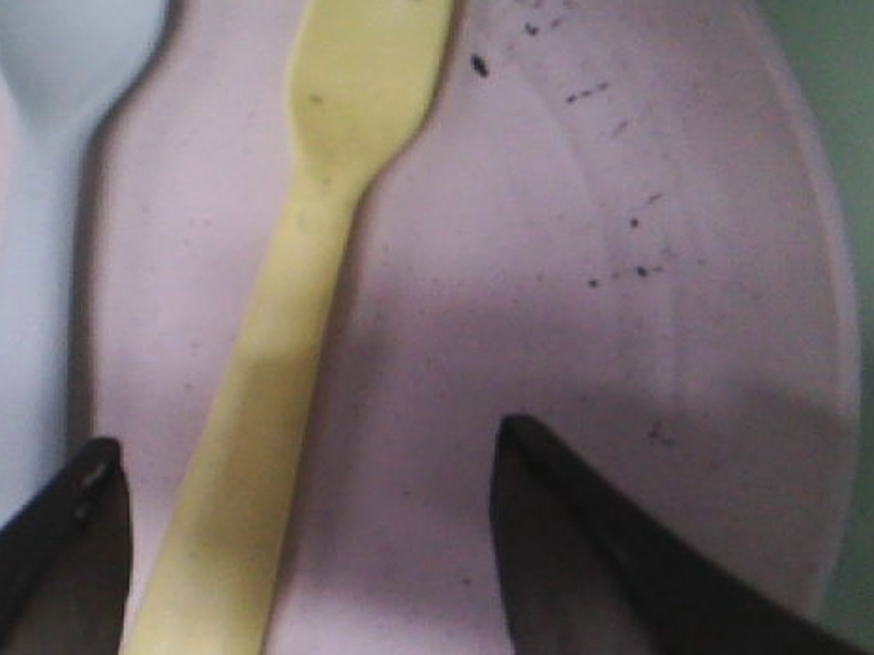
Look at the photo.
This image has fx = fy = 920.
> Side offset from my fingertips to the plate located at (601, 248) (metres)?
0.045 m right or so.
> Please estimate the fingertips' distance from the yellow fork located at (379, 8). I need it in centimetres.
My estimate: 7.9 cm.
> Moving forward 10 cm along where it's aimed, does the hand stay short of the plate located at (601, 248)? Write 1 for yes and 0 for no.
0
